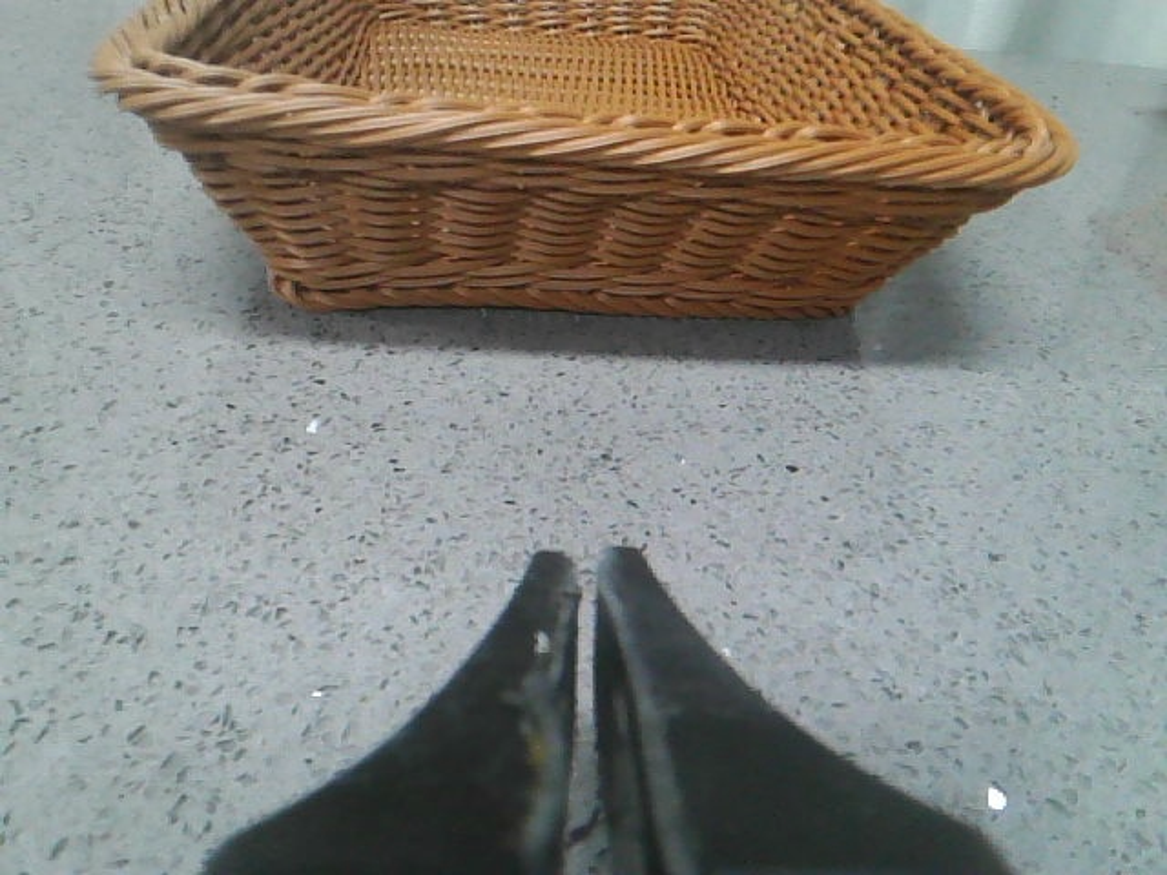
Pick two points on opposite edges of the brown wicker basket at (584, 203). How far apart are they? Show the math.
Actual span ≈ 21.2 cm
Edges: (186, 159), (1074, 159)
Span in the image = 1074 − 186 = 888 px
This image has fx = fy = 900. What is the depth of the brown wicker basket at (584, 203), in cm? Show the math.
Depth = focal length × actual span ÷ span in the image = 900 × 21.2 ÷ 888 = 21.5 cm
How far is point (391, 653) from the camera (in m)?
0.160
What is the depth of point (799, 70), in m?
0.367
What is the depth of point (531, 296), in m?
0.249
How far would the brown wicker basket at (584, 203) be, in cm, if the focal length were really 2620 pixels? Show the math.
Depth = focal length × actual span ÷ span in the image = 2620 × 21.2 ÷ 888 = 62.5 cm
